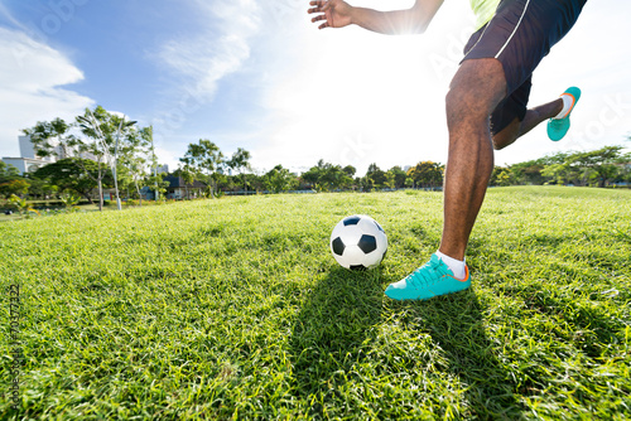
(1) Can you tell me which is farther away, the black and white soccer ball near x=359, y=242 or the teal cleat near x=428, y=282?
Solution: black and white soccer ball
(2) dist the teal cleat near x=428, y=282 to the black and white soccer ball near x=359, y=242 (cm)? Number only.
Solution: 29
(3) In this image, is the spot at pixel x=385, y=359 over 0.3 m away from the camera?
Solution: yes
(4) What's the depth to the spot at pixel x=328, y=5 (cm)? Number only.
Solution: 124
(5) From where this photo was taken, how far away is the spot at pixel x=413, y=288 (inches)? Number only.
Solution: 34
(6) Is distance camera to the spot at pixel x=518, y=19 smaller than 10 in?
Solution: no
